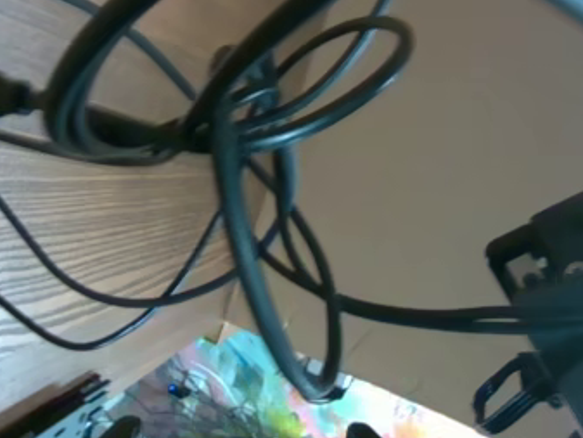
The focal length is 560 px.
hey which is further back, the spot at column 75, row 165 or the spot at column 542, row 317
A) the spot at column 542, row 317
B) the spot at column 75, row 165
Answer: B)
Could you check which is nearer to the camera, the spot at column 435, row 217 or the spot at column 92, row 99?
A) the spot at column 92, row 99
B) the spot at column 435, row 217
Answer: A)
Give me the direct distance from the spot at column 75, row 165 to the spot at column 435, row 217.
A) 40.6 cm
B) 84.9 cm
C) 58.7 cm
Answer: C)
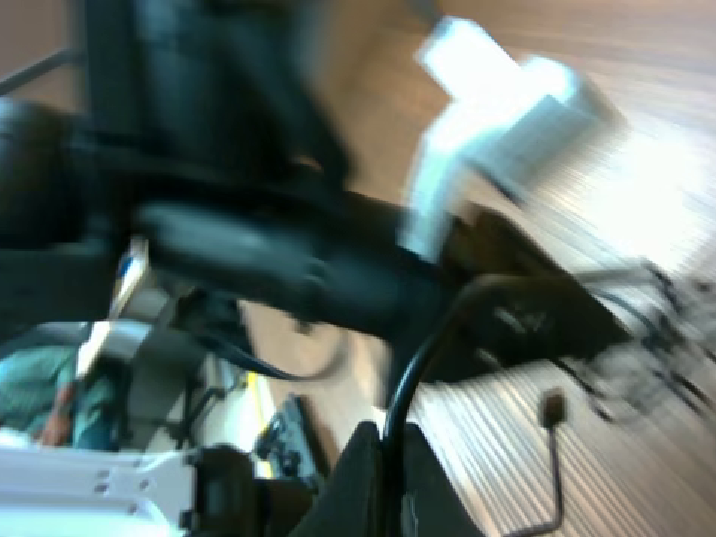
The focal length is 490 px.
hey which is further back, the spot at column 169, row 507 or the spot at column 87, row 258
A) the spot at column 87, row 258
B) the spot at column 169, row 507
Answer: B)
Could you check which is nearer to the camera, the spot at column 661, row 88 or the spot at column 691, row 419?
A) the spot at column 661, row 88
B) the spot at column 691, row 419
Answer: B)
Give me the direct distance from the spot at column 492, row 390 to the spot at column 603, row 415.
A) 38.7 cm
B) 19.1 cm
C) 9.4 cm
Answer: C)
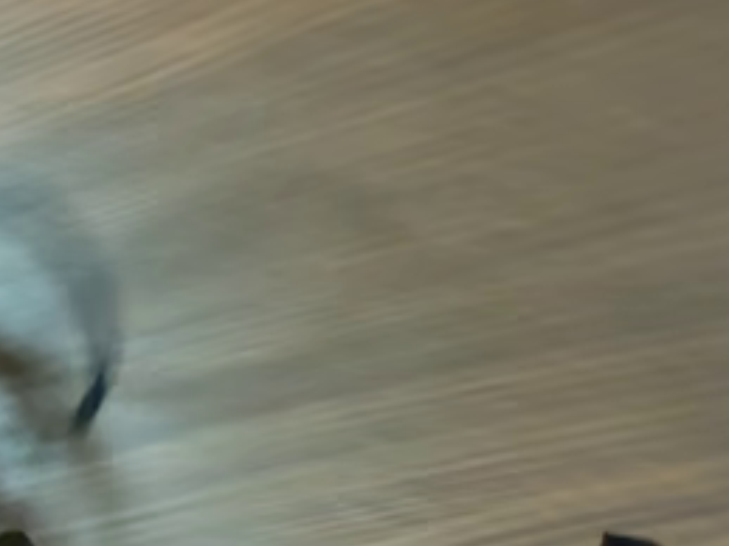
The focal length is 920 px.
Give me the direct distance from the spot at column 26, row 212 to the spot at column 536, row 305.
A) 7.1 cm
B) 12.6 cm
C) 4.0 cm
Answer: B)
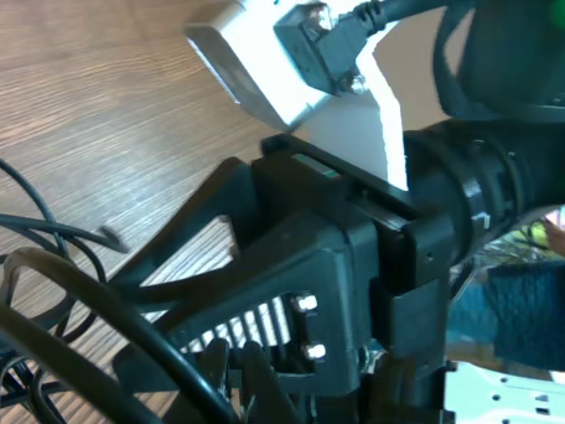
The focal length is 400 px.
Give me the direct distance from the spot at column 332, row 210 to the spot at column 216, row 98.
A) 37.5 cm
B) 23.3 cm
C) 14.5 cm
D) 60.3 cm
Answer: A)
